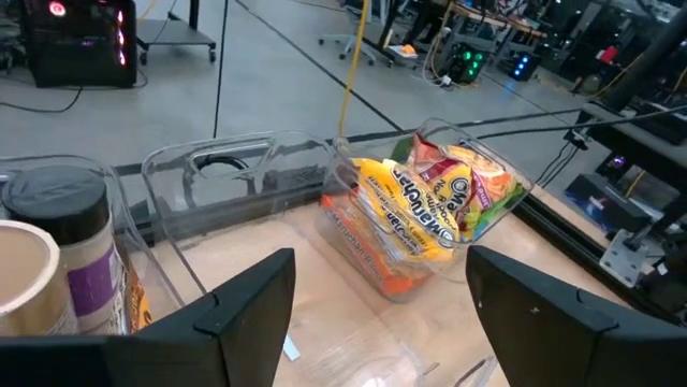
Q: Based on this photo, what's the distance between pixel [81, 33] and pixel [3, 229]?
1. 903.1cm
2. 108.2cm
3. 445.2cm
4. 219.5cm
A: 4
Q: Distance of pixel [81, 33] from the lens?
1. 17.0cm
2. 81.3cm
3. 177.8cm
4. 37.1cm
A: 3
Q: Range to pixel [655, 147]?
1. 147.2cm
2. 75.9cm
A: 2
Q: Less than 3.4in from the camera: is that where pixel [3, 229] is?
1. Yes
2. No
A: 2
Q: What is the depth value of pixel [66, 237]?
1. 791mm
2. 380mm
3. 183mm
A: 3
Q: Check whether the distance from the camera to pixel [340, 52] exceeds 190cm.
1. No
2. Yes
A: 2
